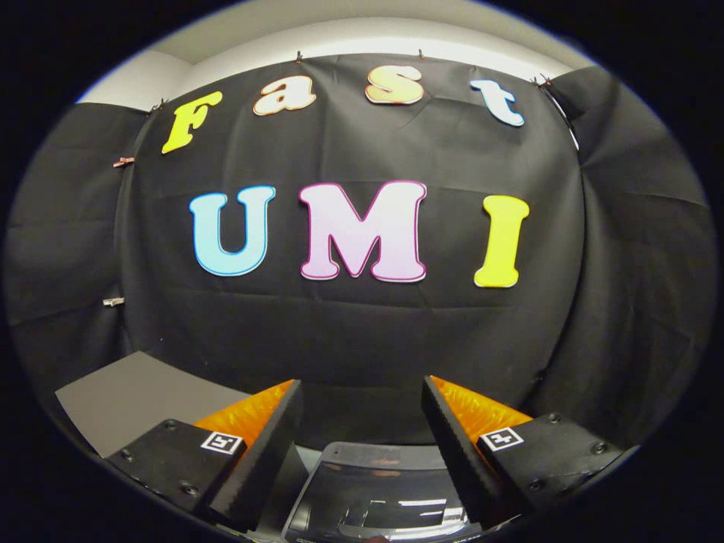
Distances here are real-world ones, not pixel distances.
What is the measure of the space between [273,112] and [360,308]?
0.802 meters

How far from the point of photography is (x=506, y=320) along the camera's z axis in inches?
26.89

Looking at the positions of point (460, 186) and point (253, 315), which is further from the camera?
point (253, 315)

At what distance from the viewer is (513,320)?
681mm

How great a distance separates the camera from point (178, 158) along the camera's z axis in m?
0.652

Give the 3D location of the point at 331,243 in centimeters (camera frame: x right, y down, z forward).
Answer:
(-8.6, -9.2, 68.9)

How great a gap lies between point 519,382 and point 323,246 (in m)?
0.908

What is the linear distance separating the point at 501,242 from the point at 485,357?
0.433 meters

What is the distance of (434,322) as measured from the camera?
0.699 meters

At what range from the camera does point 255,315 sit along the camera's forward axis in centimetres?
73.6

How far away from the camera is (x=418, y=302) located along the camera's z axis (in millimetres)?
693

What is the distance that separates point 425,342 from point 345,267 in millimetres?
358

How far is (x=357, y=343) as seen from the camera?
0.727 m

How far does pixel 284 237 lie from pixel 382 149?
1.349 ft

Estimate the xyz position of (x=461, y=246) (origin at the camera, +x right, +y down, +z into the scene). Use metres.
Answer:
(0.284, -0.082, 0.662)

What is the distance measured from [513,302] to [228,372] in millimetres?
1059

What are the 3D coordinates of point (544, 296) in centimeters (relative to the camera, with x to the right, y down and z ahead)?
(61.6, 8.7, 66.4)

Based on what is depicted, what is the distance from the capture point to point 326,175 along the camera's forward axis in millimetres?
660

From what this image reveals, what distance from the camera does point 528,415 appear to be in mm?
688
